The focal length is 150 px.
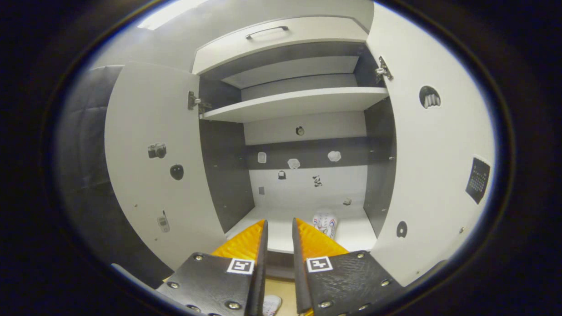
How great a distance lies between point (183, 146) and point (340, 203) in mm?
615

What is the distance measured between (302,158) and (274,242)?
0.38 metres

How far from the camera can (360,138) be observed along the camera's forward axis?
1.688 ft

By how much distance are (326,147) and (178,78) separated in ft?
1.88

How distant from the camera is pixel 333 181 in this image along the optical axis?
0.57 metres

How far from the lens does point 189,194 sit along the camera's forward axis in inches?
11.87

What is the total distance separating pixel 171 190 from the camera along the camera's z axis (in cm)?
24.8

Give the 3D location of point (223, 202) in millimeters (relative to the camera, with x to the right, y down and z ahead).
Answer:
(-198, 173, 452)

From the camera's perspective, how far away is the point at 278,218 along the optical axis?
0.54 metres

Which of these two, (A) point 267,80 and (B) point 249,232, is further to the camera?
(A) point 267,80

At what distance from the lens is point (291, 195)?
62.6 centimetres

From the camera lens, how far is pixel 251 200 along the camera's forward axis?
65.4cm

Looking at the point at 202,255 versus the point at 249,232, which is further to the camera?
the point at 249,232

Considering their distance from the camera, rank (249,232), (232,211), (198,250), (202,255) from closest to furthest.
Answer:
(202,255)
(249,232)
(198,250)
(232,211)

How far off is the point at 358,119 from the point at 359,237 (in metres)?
0.48

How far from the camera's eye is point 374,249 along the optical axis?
0.25 metres

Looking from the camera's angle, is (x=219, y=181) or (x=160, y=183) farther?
(x=219, y=181)

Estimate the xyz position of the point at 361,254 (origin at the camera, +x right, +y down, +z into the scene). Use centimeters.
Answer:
(5.0, 6.7, 6.1)

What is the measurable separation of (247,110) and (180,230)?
40.2 cm

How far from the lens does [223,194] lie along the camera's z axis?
0.46 meters

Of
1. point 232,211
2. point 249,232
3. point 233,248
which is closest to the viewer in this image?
point 233,248

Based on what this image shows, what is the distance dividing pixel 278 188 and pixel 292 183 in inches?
2.65

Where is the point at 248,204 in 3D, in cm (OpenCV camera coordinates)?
(-14.7, 24.2, 63.0)
